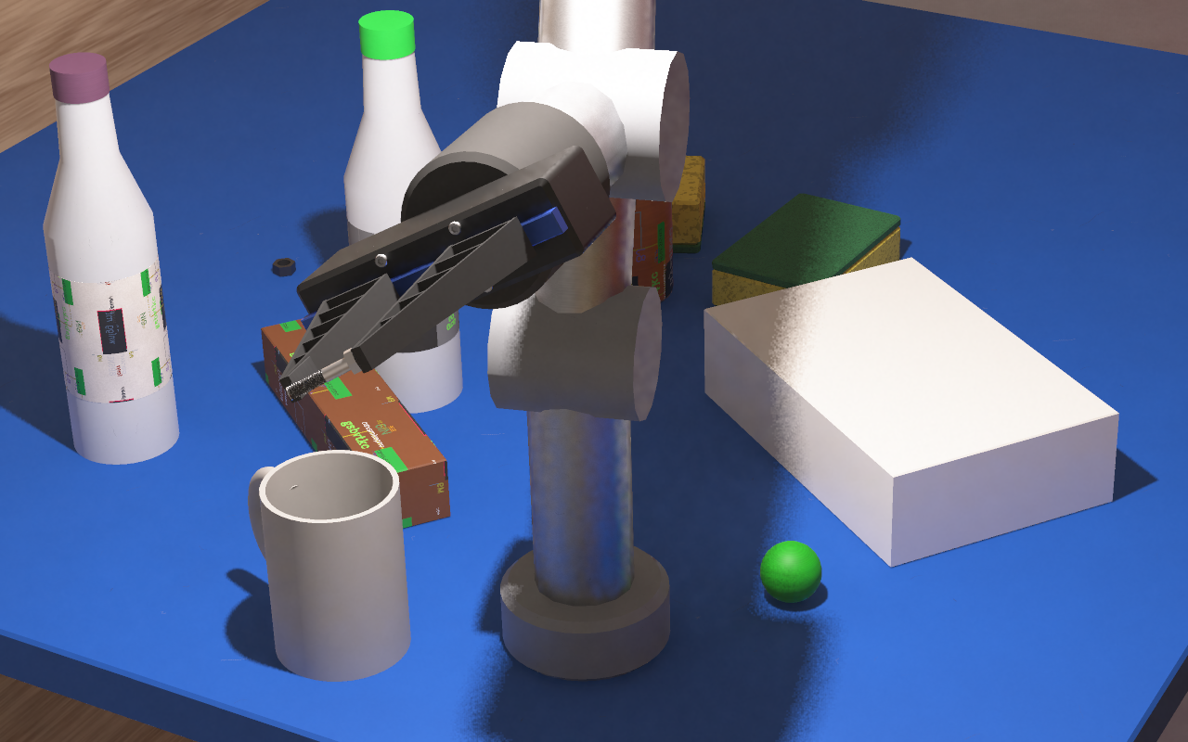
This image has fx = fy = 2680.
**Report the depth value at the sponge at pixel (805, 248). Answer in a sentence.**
It's about 1.65 m away.

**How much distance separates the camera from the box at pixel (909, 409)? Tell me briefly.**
Estimated at 1.43 m.

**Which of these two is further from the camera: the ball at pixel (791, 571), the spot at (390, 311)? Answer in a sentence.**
The ball at pixel (791, 571) is more distant.

